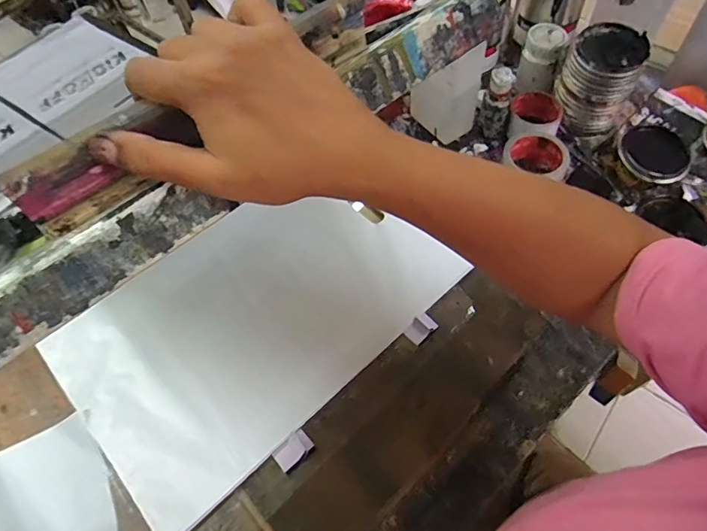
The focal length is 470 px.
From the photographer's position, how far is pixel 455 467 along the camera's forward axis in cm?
52.2

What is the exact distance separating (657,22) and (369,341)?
2.119ft

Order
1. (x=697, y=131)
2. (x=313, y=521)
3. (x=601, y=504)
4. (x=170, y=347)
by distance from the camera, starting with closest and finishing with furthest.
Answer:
(x=601, y=504) → (x=313, y=521) → (x=170, y=347) → (x=697, y=131)

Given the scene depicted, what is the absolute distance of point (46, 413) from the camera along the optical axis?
611 mm

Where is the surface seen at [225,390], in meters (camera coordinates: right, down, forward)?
(-0.155, 0.154, 0.594)

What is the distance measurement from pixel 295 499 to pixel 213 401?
0.501ft

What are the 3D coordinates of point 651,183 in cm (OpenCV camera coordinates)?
(44.2, -12.1, 65.8)

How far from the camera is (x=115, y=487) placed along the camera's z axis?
0.551 metres

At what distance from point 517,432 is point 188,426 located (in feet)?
1.258

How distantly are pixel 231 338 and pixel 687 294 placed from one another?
1.699 ft

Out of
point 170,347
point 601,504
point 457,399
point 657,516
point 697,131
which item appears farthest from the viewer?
point 697,131

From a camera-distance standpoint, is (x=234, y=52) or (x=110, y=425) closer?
(x=234, y=52)

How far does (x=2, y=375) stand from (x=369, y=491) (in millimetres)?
479

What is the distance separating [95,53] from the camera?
1.599 metres

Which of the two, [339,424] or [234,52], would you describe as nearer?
[234,52]

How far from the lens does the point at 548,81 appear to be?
71.8cm

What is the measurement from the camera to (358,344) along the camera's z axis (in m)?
0.619

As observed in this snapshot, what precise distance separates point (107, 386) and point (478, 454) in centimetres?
45.2

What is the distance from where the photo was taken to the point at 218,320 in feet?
2.126

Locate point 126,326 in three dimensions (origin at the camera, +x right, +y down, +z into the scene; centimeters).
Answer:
(-29.4, 8.0, 64.6)

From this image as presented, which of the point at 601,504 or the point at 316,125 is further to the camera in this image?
the point at 601,504

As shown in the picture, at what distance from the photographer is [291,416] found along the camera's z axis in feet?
1.897

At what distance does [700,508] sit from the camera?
0.238m
